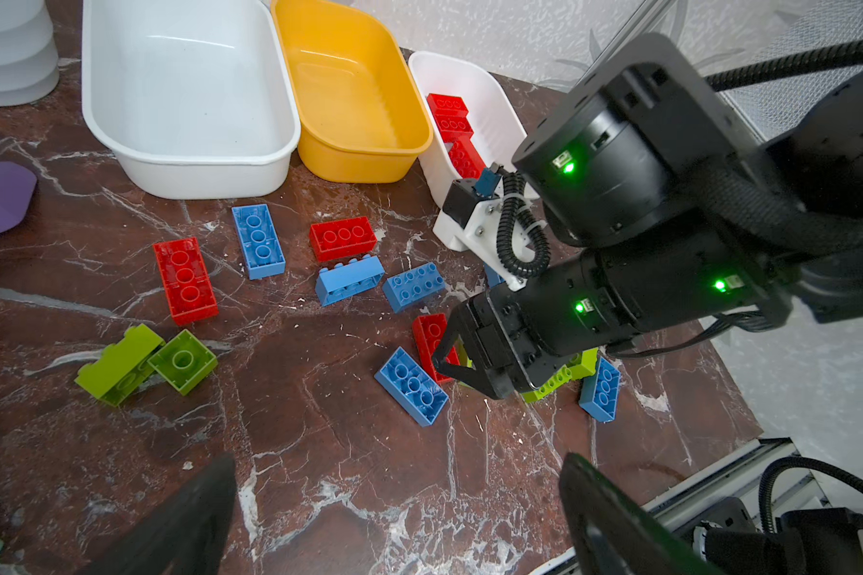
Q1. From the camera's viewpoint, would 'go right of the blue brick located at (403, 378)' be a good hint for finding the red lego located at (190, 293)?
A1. No

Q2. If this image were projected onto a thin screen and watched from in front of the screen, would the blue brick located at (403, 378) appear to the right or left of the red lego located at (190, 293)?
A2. Right

